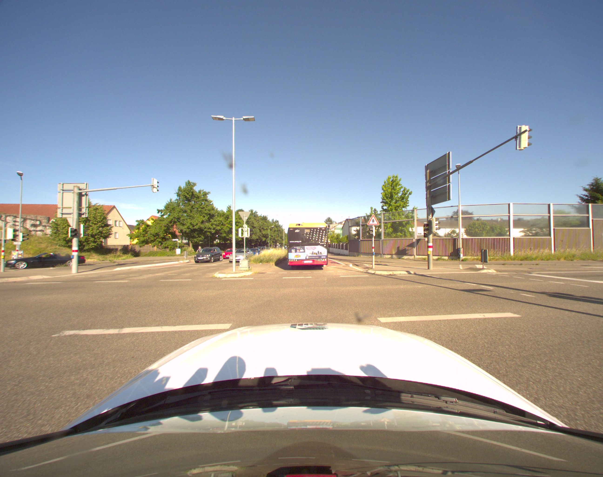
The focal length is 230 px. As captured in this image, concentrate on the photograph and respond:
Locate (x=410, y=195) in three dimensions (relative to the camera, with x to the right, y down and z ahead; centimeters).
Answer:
(1341, -531, 2894)

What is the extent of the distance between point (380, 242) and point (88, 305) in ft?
85.1

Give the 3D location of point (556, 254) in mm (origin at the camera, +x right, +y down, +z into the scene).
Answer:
(20973, 1444, 18858)

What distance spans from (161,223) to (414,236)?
37.9 metres

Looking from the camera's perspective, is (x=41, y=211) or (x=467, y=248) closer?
(x=467, y=248)

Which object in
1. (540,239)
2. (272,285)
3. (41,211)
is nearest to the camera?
(272,285)

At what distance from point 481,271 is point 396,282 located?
22.2ft

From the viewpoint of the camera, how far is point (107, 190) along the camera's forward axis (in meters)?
14.6

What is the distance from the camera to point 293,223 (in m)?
14.0

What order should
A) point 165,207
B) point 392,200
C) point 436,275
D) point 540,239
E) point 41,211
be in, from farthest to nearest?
point 41,211
point 165,207
point 392,200
point 540,239
point 436,275

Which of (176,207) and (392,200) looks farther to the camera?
(176,207)

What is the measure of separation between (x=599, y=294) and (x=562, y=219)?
21306 mm

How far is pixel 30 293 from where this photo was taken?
8160 mm

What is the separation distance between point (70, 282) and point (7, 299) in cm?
439

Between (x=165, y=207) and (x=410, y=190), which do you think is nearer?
(x=410, y=190)

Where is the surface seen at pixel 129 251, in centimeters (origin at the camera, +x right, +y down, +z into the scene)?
(-2971, 243, 3813)

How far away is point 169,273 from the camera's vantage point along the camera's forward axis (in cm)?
1455

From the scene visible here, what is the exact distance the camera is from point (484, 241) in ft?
68.9

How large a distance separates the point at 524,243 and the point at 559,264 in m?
4.23

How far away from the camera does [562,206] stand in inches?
832

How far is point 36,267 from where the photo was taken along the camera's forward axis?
61.9 feet

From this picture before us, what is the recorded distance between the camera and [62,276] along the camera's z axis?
13.4 m

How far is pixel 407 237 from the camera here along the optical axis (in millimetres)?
24902
